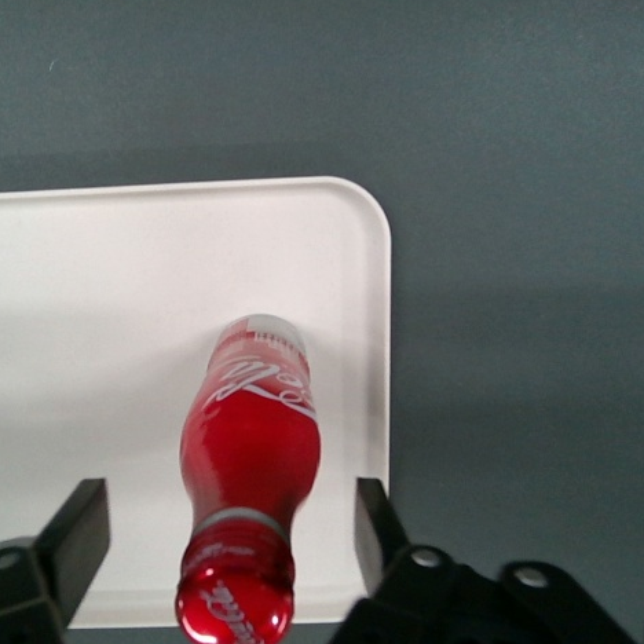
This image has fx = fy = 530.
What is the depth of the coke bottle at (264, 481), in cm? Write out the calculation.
Real span ~ 3.7 cm
Endpoints: (183, 479), (313, 483)
Apparent span = sqrt((313 - 183)**2 + (483 - 479)**2) = 130 px
Depth = focal length * real span / apparent span = 530 * 3.7 / 130 = 15.1 cm
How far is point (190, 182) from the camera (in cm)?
27.5
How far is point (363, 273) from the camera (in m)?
0.283
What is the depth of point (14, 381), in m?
0.298
